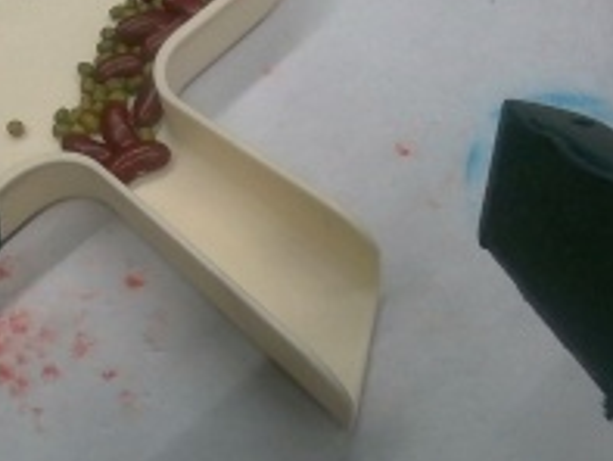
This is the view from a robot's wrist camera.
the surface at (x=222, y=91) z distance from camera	17 cm
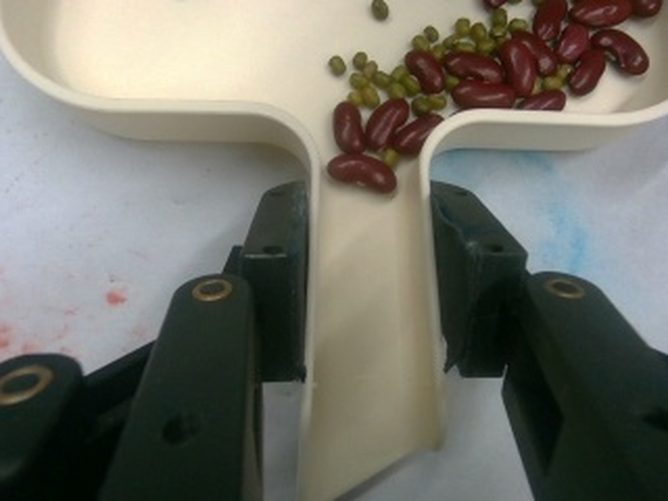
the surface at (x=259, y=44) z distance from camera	12 cm
